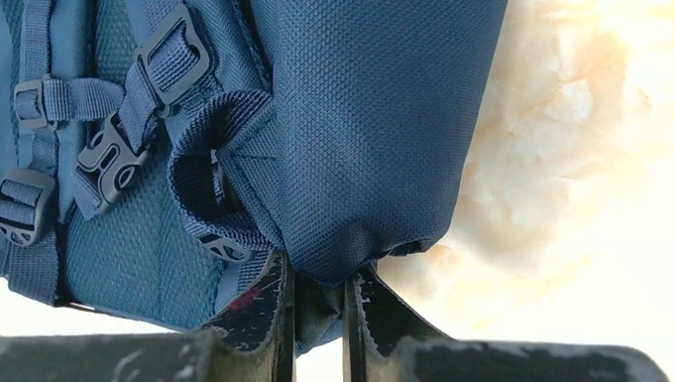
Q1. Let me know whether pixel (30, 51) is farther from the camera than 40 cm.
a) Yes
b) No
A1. b)

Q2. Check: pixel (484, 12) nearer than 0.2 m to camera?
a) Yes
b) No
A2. a)

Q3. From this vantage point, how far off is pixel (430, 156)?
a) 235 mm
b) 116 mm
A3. b)

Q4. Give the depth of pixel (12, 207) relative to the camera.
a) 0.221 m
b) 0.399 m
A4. a)

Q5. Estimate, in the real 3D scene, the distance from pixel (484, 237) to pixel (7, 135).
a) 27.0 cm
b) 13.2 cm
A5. a)

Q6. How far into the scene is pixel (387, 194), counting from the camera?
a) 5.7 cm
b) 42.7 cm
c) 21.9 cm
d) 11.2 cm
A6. d)

